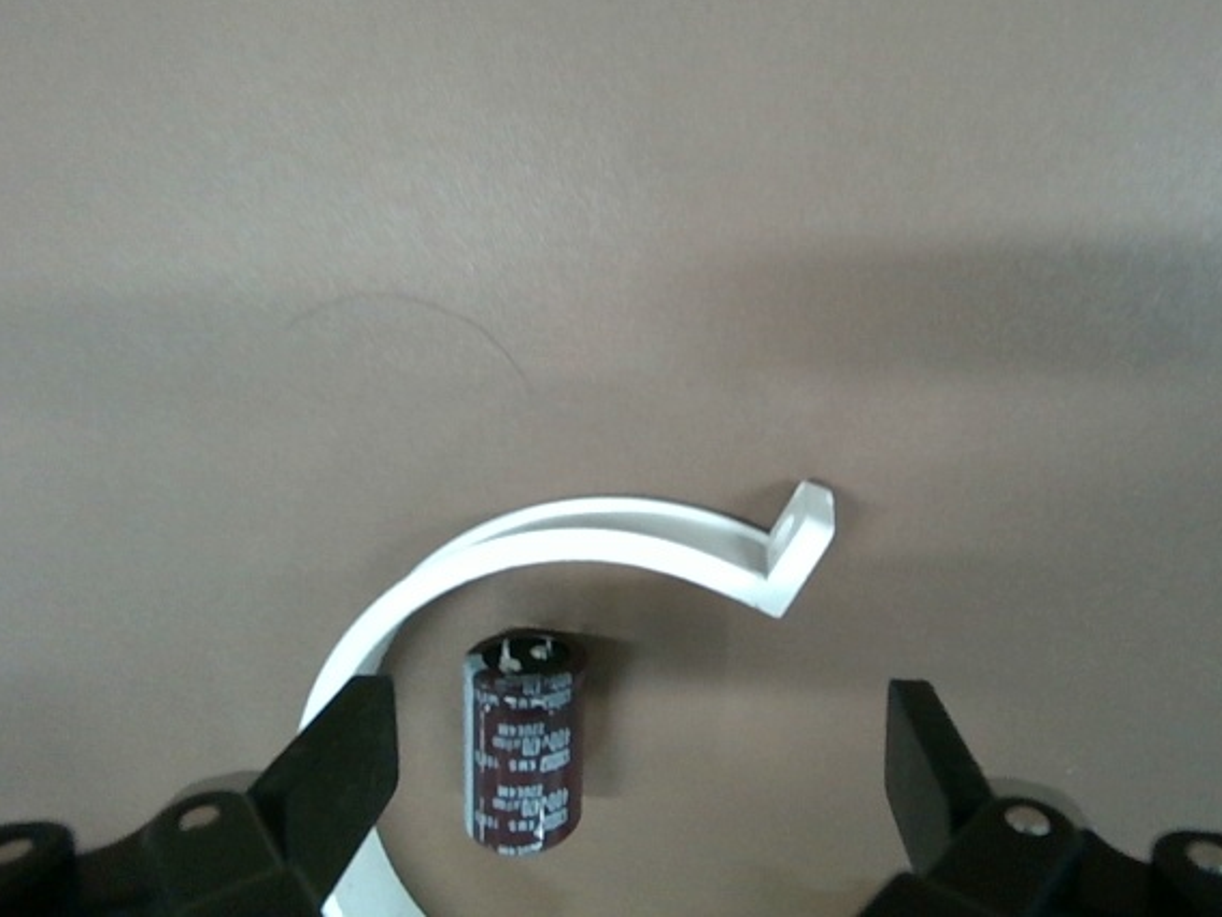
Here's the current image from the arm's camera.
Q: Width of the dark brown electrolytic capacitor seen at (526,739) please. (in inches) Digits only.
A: 1.1
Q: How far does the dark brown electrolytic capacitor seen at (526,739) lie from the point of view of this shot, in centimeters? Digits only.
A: 19.9
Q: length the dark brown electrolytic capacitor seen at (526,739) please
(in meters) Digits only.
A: 0.053
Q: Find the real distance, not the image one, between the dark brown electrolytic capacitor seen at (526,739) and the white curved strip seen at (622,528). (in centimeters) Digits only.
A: 5.7
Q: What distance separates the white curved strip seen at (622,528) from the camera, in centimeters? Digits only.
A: 19.4
